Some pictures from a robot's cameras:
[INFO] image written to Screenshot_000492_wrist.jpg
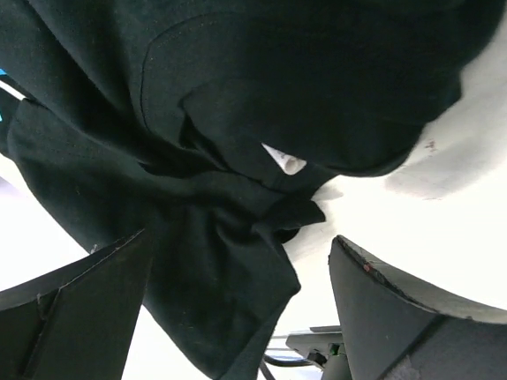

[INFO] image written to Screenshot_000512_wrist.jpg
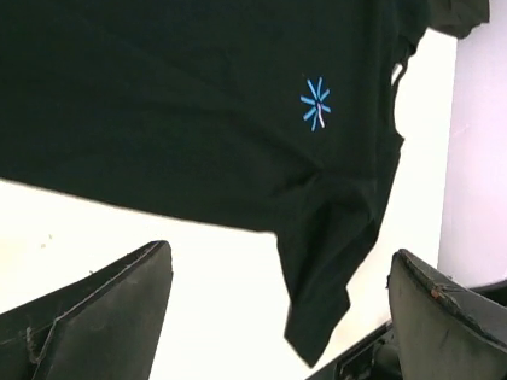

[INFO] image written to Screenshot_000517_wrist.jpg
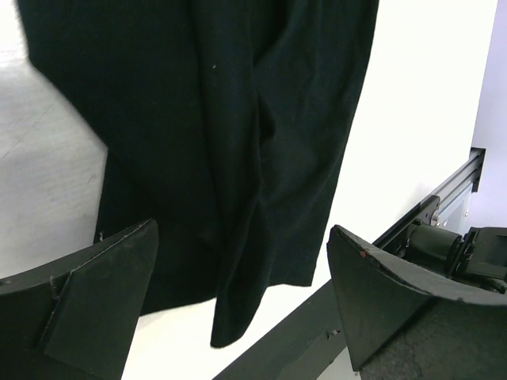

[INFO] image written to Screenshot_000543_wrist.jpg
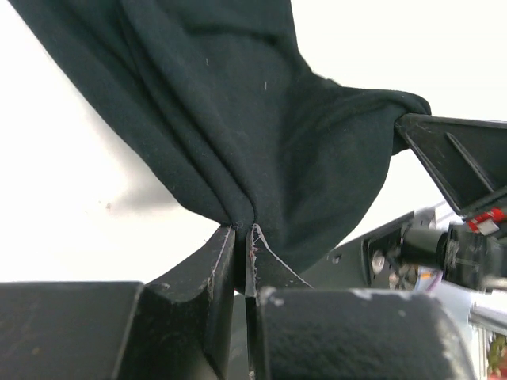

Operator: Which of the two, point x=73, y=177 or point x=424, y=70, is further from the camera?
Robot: point x=424, y=70
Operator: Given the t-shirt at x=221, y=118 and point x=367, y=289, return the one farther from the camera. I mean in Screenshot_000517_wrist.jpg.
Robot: the t-shirt at x=221, y=118
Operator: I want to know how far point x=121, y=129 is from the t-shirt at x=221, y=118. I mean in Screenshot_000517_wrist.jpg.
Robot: about 5.4 cm
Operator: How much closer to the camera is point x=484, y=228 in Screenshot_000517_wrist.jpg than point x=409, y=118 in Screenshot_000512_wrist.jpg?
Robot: 27.5 cm
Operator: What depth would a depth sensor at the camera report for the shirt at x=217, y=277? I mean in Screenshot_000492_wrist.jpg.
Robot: about 20.5 cm
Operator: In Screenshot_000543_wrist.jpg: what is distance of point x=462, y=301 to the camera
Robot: about 64.2 cm
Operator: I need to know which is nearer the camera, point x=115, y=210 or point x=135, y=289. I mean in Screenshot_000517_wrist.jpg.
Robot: point x=135, y=289
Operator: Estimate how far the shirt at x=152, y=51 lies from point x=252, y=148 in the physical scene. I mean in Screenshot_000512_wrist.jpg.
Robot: about 11.8 cm
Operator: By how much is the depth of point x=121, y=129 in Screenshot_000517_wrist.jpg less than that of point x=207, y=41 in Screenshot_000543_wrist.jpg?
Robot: 10.6 cm
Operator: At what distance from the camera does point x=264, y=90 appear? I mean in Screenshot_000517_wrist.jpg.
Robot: about 19.8 cm
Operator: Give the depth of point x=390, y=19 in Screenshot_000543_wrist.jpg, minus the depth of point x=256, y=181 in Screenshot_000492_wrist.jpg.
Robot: 25.3 cm
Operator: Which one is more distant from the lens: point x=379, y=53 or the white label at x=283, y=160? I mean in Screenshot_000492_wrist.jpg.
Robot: the white label at x=283, y=160
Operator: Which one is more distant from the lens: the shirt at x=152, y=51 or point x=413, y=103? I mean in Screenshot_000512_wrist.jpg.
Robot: point x=413, y=103
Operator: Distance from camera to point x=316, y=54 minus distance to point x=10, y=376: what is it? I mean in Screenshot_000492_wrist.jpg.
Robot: about 4.0 cm
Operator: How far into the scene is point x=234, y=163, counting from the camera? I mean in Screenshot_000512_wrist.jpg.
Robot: about 39.0 cm
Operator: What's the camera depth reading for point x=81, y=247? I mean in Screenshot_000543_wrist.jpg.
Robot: about 22.9 cm
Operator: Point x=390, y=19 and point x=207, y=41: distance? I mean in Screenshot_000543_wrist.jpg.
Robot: about 33.2 cm
